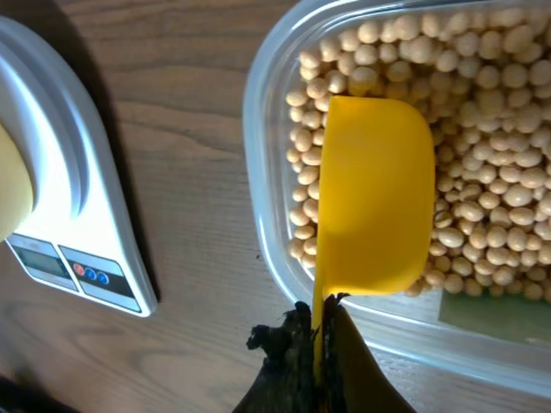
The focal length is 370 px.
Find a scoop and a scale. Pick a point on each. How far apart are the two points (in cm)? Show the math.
Scoop: pixel (375, 184), depth ≈ 10.3 cm
Scale: pixel (72, 246), depth ≈ 28.3 cm
Gap across the image ≈ 20.1 cm
Depth gap = 28.3 - 10.3 = 18.0 cm
Distance = √(gap across the image² + depth gap²) = √(20.1² + 18.0²) = 27.0 cm
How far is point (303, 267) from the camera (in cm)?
13.9
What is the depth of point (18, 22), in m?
0.237
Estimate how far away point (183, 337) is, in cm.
31.3
